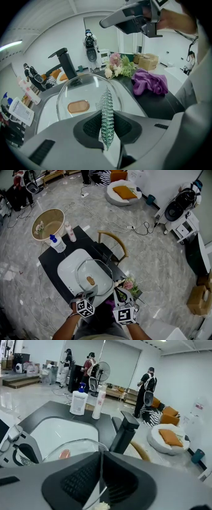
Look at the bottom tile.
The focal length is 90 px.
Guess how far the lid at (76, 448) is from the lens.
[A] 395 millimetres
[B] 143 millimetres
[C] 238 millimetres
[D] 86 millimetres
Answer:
[A]
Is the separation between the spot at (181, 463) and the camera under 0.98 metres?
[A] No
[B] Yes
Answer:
[A]
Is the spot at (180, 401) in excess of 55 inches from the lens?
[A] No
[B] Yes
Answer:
[B]
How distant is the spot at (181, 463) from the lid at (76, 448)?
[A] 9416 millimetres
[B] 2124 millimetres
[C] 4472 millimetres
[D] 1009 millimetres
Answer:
[B]
